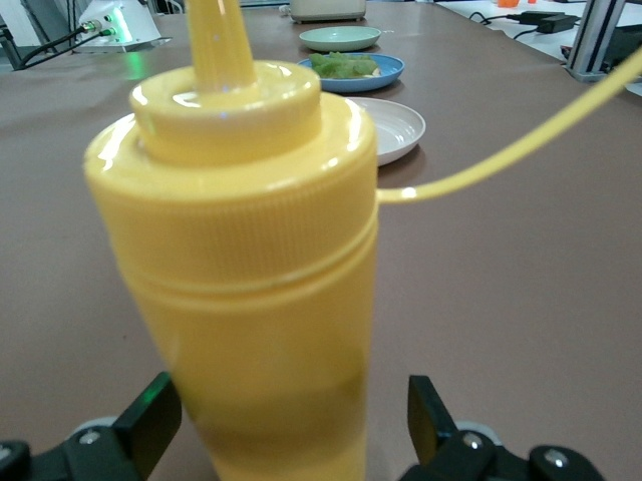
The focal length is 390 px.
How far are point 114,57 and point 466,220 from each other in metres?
1.015

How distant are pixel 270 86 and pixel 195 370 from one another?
0.077 meters

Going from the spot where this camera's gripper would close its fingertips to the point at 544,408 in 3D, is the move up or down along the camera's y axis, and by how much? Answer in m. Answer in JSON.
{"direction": "down", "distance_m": 0.025}

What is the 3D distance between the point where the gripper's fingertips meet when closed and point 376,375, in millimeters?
68

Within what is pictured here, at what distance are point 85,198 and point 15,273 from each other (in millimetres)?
114

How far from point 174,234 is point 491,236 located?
28.3 centimetres

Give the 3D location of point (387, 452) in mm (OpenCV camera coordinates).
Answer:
(30, 100, 182)

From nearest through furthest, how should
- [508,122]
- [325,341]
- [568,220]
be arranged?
[325,341] → [568,220] → [508,122]

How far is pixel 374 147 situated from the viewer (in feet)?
0.331

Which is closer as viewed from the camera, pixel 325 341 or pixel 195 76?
pixel 195 76

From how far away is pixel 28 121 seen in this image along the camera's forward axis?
598 millimetres

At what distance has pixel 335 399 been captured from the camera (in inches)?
4.92

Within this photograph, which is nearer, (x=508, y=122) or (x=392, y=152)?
(x=392, y=152)

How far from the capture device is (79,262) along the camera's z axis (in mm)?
312

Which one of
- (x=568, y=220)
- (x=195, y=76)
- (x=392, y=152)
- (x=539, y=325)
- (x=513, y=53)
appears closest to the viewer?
(x=195, y=76)

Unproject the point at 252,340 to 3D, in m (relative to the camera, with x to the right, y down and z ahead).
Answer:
(-0.018, 0.025, 0.099)

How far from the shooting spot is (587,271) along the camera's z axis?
0.896 feet

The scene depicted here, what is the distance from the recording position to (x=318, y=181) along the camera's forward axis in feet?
0.276

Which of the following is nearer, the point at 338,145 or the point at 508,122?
the point at 338,145

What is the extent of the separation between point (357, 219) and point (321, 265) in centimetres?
1.5

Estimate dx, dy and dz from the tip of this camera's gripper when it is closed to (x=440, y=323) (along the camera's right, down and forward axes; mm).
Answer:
(85, -9, 80)

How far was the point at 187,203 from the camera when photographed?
78 millimetres

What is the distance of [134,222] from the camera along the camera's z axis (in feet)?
0.266

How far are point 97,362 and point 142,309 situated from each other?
0.550 feet

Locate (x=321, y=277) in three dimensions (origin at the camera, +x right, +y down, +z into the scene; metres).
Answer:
(0.000, 0.009, 0.096)

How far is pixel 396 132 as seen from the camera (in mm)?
477

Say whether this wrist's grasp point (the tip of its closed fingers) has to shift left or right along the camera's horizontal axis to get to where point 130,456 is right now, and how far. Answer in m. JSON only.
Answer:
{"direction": "left", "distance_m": 0.046}
